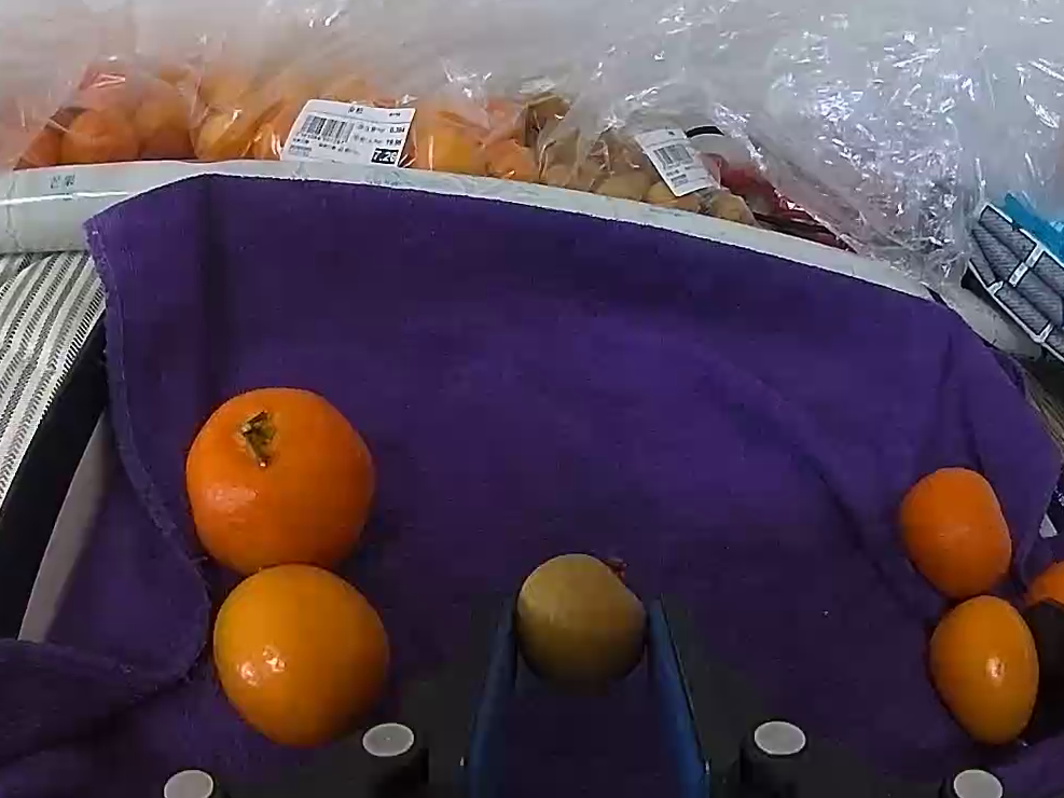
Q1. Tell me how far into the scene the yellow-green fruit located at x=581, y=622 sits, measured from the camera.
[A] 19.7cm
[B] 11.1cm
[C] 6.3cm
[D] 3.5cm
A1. [B] 11.1cm

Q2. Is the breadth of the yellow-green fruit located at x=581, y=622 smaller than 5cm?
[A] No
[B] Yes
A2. [B] Yes

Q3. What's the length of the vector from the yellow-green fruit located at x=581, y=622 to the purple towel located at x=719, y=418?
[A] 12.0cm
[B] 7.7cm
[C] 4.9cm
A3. [A] 12.0cm

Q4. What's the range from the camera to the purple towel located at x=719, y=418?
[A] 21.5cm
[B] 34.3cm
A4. [A] 21.5cm

